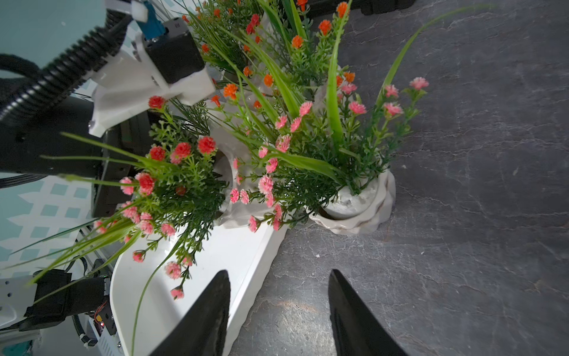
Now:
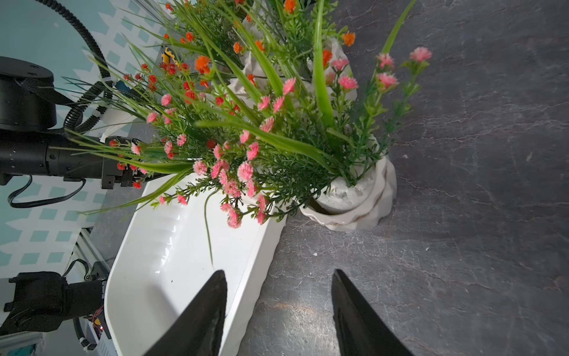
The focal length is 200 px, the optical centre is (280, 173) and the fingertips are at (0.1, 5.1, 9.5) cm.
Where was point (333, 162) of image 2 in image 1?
[340, 174]
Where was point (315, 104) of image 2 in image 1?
[327, 123]
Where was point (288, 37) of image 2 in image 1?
[294, 65]
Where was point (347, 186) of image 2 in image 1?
[351, 195]
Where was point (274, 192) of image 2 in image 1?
[288, 202]
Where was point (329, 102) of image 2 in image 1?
[339, 122]
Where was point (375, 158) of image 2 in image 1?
[379, 171]
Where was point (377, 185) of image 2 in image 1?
[379, 194]
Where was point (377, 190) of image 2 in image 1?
[379, 199]
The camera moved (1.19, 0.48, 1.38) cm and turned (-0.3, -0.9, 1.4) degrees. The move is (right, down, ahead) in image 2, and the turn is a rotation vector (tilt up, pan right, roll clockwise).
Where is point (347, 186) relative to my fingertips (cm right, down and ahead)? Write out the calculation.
Match in image 1: (351, 195)
Lens distortion: small
Without the rotation = (351, 195) rotated by (0.3, 0.9, -1.4) degrees = (355, 192)
Disparity in x = 355 − 347 = 8 px, too small to triangulate
Depth ≈ 16.5 cm
Right of the camera = (x − centre x) × depth ÷ focal length = (347 − 280) × 16.5 ÷ 200 = 5.5 cm
Down from the camera = (y − centre y) × depth ÷ focal length = (186 − 173) × 16.5 ÷ 200 = 1.1 cm
Offset = (right, down, depth) − fingertips = (5.5, 1.1, 16.5) − (0.1, 5.1, 9.5) = (5.4, -4.0, 7.0) cm
Is that point where the fingertips would close? no
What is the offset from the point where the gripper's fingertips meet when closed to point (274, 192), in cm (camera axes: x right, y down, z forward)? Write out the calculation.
Match in image 1: (288, 202)
Lens distortion: small
Without the rotation = (288, 202) rotated by (0.3, 0.9, -1.4) degrees = (292, 201)
Disparity in x = 292 − 274 = 18 px
Pixels from centre = 292 − 280 = 12 px
Depth = (focal length × move right − pixels from centre × move ahead) ÷ disparity = (200 × 1.19 − 12 × 1.38) ÷ 18 = (238 − 16.56) ÷ 18 = 221.44 ÷ 18 = 12.3 cm
Right of the camera = (x − centre x) × depth ÷ focal length = (274 − 280) × 12.3 ÷ 200 = -0.4 cm
Down from the camera = (y − centre y) × depth ÷ focal length = (192 − 173) × 12.3 ÷ 200 = 1.2 cm
Offset = (right, down, depth) − fingertips = (-0.4, 1.2, 12.3) − (0.1, 5.1, 9.5) = (-0.5, -3.9, 2.8) cm
Is that point where the fingertips would close? no
